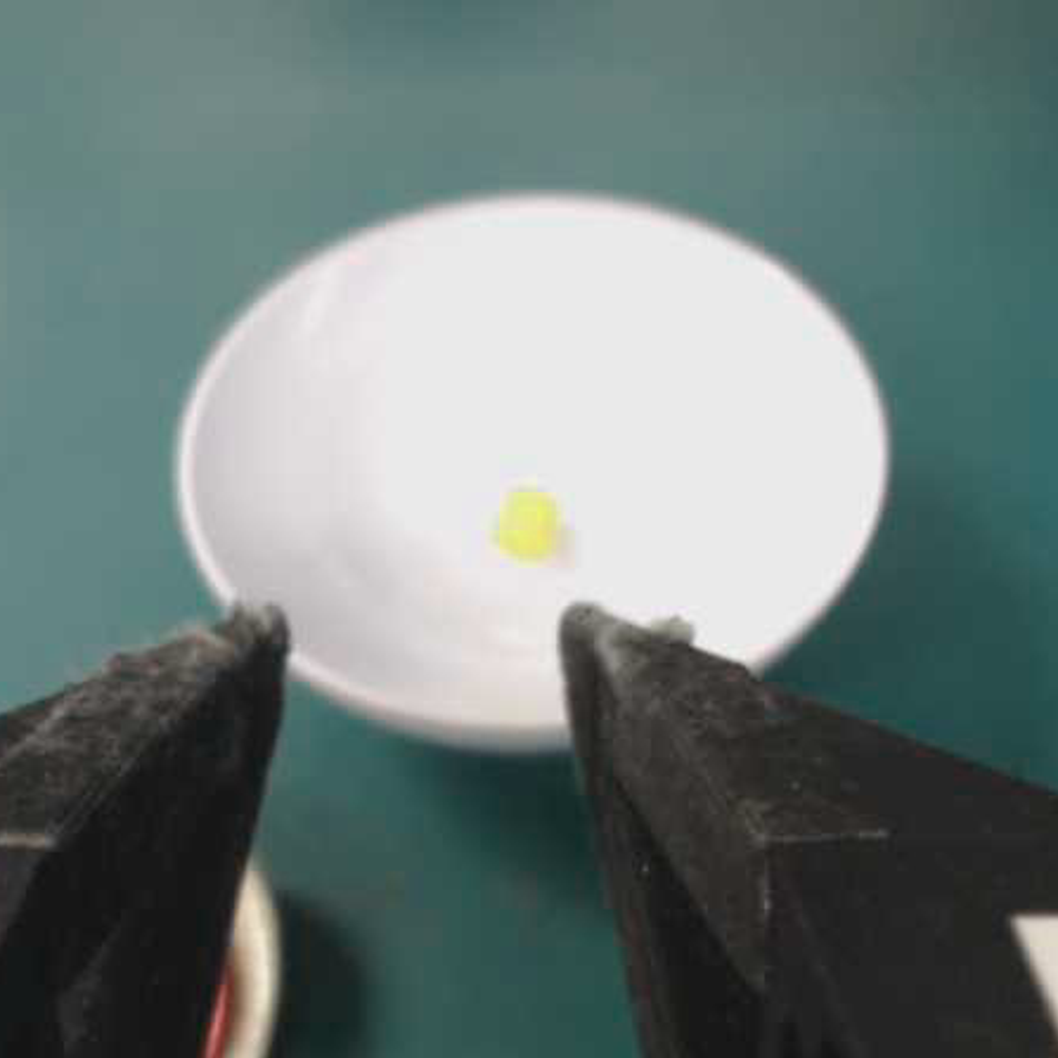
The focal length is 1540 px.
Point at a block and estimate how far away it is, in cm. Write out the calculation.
Pixel: (526, 524)
Opposite edges: (530, 488), (530, 562)
Size in pixels = 562 − 488 = 74 px
Actual size ≈ 1.8 cm
Depth = focal length × actual size / size in pixels = 1540 × 1.8 / 74 = 37.5 cm
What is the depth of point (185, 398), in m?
0.45
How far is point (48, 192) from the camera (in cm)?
51.2
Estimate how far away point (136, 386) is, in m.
0.45
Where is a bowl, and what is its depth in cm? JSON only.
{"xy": [533, 453], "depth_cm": 40.0}
